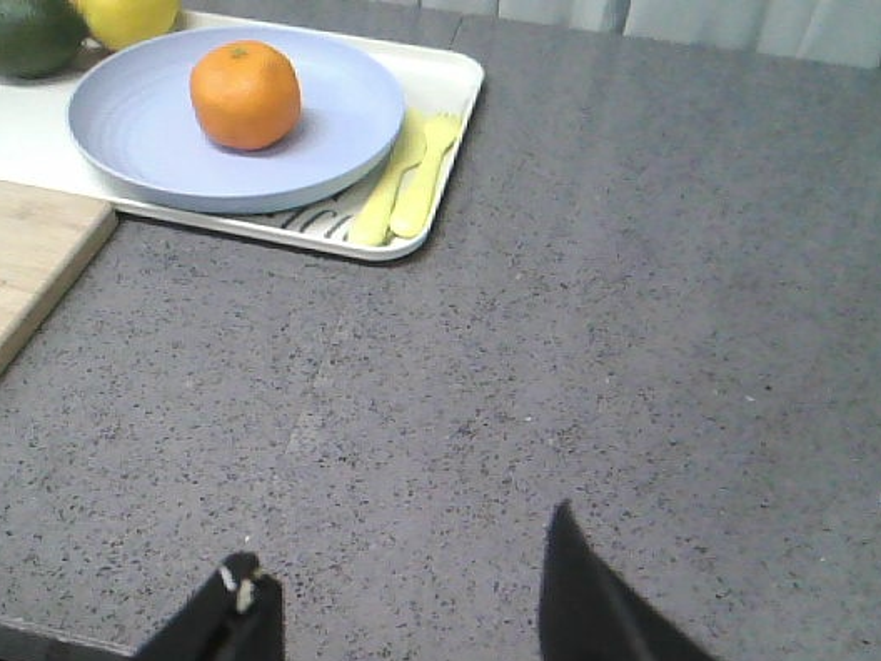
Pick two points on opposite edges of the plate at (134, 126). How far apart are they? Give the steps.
Physical size ≈ 22.0 cm
Opposite edges: (69, 120), (401, 120)
Apparent size = 401 - 69 = 332 px
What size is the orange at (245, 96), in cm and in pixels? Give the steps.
Physical size ≈ 6.8 cm
Opposite edges: (230, 44), (261, 148)
Apparent size = √((261 - 230)² + (148 - 44)²) = 109 px
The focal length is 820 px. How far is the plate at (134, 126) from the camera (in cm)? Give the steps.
Depth = focal length · physical size / apparent size = 820 · 22.0 / 332 = 54.3 cm
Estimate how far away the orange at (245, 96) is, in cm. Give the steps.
Depth = focal length · physical size / apparent size = 820 · 6.8 / 109 = 51.2 cm
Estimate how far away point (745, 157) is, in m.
0.60
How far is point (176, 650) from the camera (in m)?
0.09
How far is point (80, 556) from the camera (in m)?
0.36
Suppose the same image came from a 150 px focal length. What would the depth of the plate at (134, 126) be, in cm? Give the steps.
Depth = focal length · physical size / apparent size = 150 · 22.0 / 332 = 9.9 cm
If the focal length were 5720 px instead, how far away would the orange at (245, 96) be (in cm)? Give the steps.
Depth = focal length · physical size / apparent size = 5720 · 6.8 / 109 = 356.8 cm
